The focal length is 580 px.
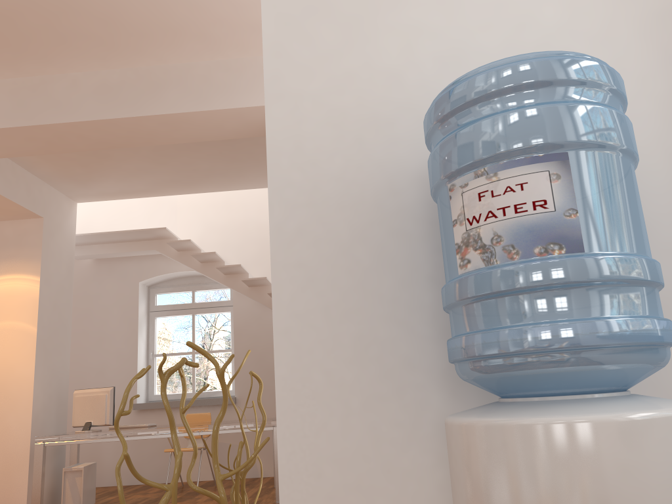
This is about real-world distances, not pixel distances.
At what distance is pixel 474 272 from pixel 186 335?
9.49 meters

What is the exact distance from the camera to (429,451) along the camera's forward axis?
4.09 feet

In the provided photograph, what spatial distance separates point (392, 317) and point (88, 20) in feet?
11.2

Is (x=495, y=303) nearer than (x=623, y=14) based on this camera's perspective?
Yes

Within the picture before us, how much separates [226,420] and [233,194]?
328 centimetres

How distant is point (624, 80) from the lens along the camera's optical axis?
1423 mm

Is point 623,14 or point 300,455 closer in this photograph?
point 300,455

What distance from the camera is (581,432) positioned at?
2.66 feet

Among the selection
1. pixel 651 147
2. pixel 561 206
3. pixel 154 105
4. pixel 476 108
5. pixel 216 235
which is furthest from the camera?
pixel 216 235

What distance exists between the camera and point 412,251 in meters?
1.35

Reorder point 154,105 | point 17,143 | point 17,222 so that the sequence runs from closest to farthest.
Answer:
1. point 154,105
2. point 17,143
3. point 17,222

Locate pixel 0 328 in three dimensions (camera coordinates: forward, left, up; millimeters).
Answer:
(5994, 3451, -787)

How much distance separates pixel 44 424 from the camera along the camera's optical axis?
598 centimetres

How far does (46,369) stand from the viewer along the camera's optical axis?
20.0 feet

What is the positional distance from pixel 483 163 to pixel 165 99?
3704 millimetres

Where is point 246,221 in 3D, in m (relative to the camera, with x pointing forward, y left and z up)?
(8.14, 1.25, 0.43)

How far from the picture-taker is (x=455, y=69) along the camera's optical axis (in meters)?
1.46

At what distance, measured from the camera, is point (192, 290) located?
8.29m

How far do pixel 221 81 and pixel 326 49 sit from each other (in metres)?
2.96

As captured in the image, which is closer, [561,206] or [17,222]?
[561,206]

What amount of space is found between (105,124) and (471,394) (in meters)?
3.83

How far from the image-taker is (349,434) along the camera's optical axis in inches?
49.8

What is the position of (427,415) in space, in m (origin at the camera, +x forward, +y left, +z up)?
(1.26, -0.20, -0.36)
